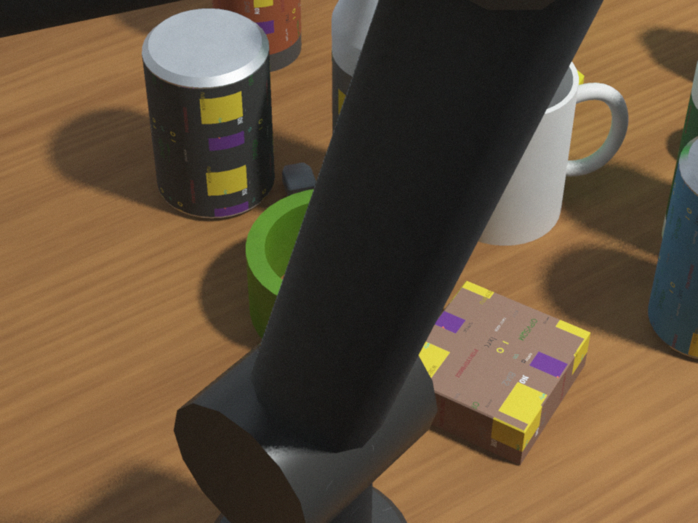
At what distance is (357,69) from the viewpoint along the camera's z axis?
455mm

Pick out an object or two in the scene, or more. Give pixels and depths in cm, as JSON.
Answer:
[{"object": "plug", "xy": [298, 178], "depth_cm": 94.0}, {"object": "box", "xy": [500, 370], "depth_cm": 80.4}]

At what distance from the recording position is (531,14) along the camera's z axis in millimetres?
394

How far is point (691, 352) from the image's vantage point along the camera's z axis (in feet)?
2.760

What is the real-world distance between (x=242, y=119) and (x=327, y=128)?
0.123 m

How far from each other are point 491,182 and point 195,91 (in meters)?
0.417

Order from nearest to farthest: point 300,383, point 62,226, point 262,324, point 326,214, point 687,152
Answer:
1. point 326,214
2. point 300,383
3. point 687,152
4. point 262,324
5. point 62,226

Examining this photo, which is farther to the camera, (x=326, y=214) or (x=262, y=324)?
(x=262, y=324)

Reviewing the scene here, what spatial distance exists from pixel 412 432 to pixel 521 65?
26.4 cm

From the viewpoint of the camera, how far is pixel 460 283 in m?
0.889

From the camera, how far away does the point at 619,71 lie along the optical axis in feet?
3.388

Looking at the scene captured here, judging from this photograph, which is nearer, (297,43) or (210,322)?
(210,322)

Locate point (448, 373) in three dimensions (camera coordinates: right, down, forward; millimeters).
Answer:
(53, 60, 802)

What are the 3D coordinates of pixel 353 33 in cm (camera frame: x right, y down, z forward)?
(0.3, -12.3, 81.0)

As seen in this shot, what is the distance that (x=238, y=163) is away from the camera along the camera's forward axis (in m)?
0.897

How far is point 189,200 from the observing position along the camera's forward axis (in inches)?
36.02

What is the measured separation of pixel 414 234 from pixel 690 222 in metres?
0.345

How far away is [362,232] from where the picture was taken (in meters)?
0.486
